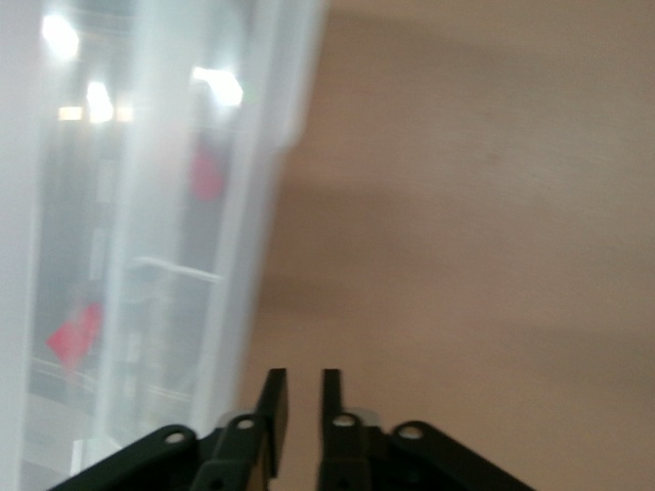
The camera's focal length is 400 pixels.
Camera distance of pixel column 326, row 191? 30.6 cm
Next, the distance between pixel column 449, row 33 and pixel column 229, row 433. 28.6 cm
What is the distance between the camera and pixel column 229, row 433? 11.3 cm
distance from camera to pixel column 159, row 53? 30.4 cm
Camera-to-pixel column 300, row 402 range? 33.5 cm
Please determine how far apart pixel column 326, row 191 and pixel column 623, row 237 are. 22.0 cm
Let me know the depth of pixel column 449, row 33. 27.7 cm
What's the spatial distance between pixel column 553, row 191 and pixel column 300, row 402? 25.9 cm
